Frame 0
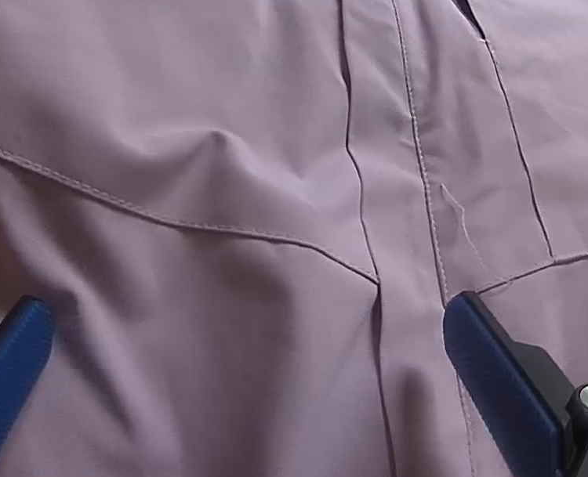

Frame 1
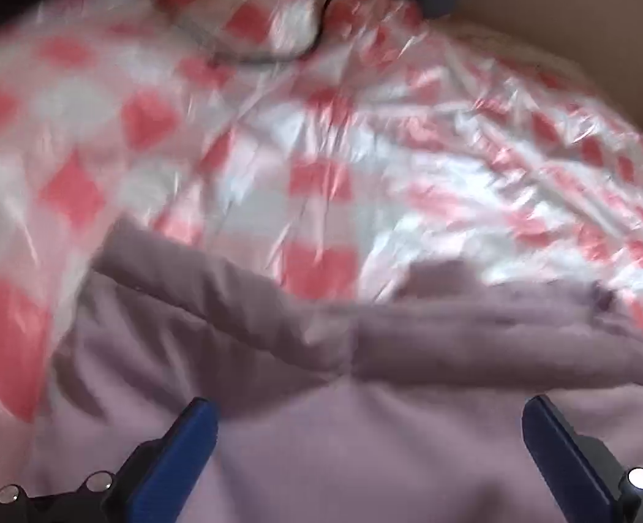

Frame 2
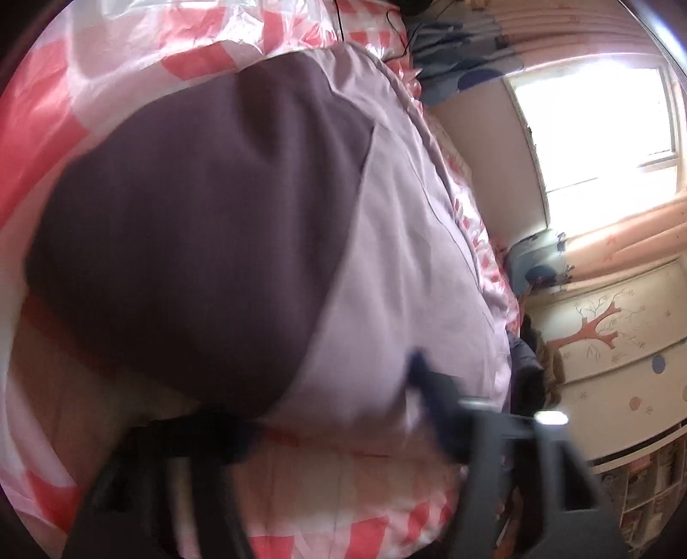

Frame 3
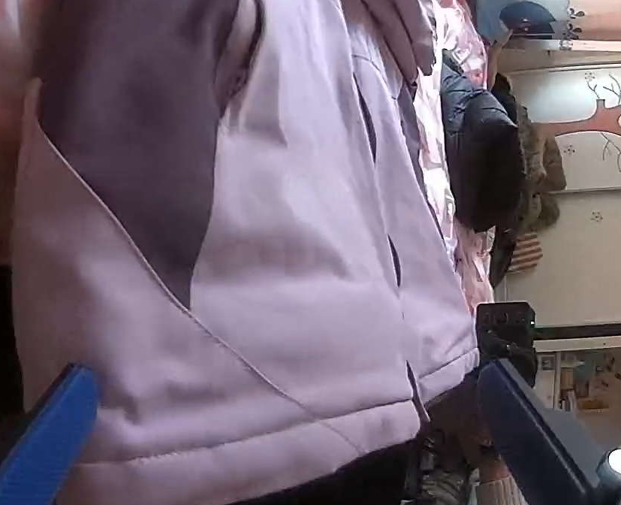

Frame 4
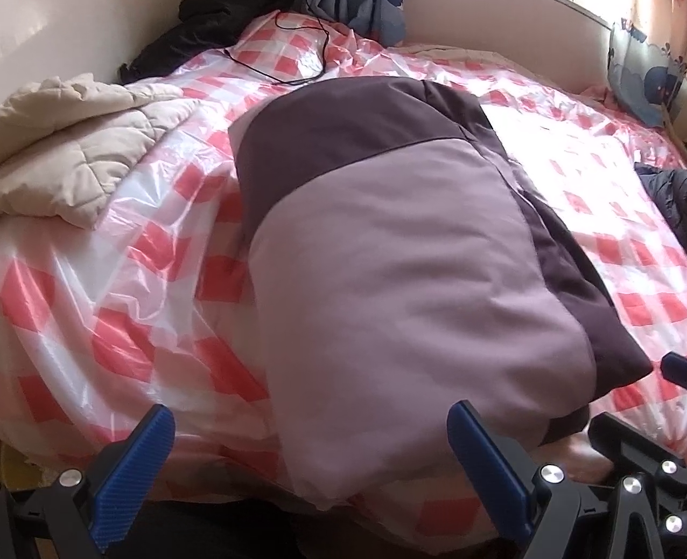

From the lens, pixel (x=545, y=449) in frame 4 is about 9.2 in away.
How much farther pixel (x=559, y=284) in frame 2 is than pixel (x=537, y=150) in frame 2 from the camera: 14.9 in.
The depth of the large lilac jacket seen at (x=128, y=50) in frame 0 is 4.7 in.
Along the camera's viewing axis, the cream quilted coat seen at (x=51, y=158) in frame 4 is 7.7 in out.
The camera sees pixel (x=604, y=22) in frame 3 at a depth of 52.5 in.
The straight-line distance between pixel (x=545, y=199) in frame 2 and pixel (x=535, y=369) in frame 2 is 36.4 in.
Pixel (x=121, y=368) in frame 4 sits 8.0 in from the camera.
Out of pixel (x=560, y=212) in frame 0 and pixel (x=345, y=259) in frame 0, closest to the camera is pixel (x=345, y=259) in frame 0.
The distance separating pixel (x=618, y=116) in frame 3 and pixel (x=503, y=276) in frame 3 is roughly 36.7 in.
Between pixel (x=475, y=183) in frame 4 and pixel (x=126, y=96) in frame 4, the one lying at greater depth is pixel (x=126, y=96) in frame 4.
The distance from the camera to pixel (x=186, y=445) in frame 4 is 8.4 in.
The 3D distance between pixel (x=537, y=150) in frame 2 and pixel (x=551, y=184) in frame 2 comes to 7.8 in.
